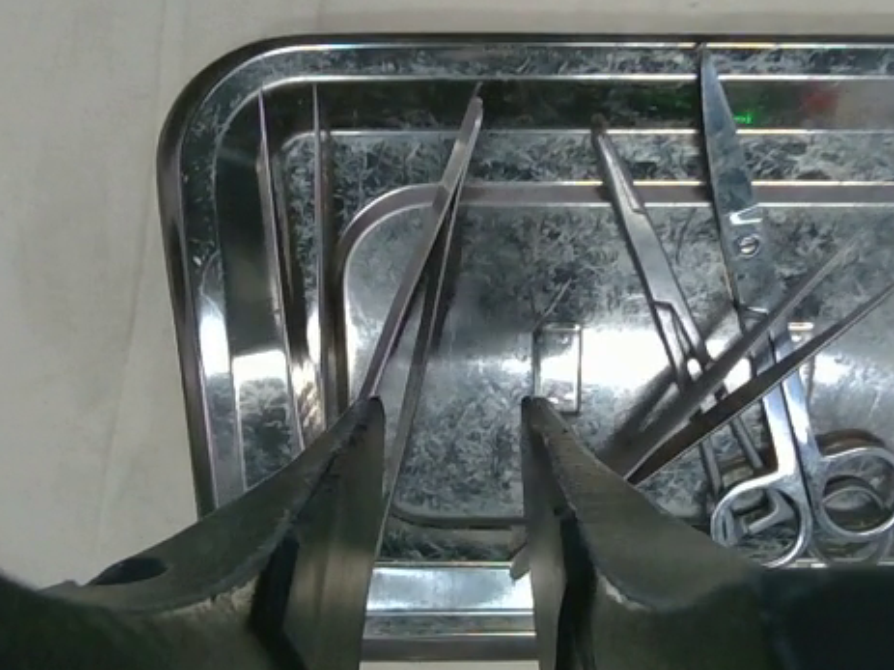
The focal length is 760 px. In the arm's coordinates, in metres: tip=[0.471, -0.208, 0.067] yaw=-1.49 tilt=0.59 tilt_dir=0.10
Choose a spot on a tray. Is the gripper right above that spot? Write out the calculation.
Tray: at (844, 122)
Spot straight below the gripper: (463, 337)
Offset right in the image ≈ 0.091 m
Offset up in the image ≈ 0.054 m
Image right, in the arm's axes = (cos(yaw), sin(yaw)) = (cos(-1.49), sin(-1.49)) = (0.081, -0.997)
Image up, in the arm's axes = (-sin(yaw), cos(yaw)) = (0.997, 0.081)
Move = offset right * image right + offset up * image up = 0.091 * (0.081, -0.997) + 0.054 * (0.997, 0.081) = (0.061, -0.086) m
Goal = tip + move = (0.471, -0.208) + (0.061, -0.086) = (0.532, -0.294) m
Distance to move = sqrt(0.061^2 + (-0.086)^2) = 0.105 m
Lined up (within 0.02 m)? 0.105 >= 0.02, so no
